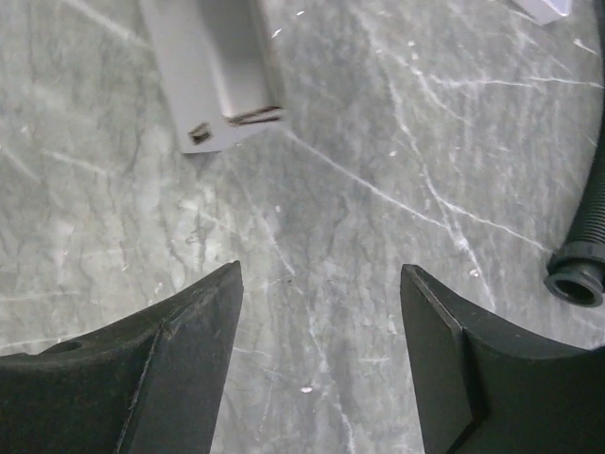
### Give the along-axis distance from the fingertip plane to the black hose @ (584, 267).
Approximately 15.1 centimetres.

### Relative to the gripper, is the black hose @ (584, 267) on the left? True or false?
false

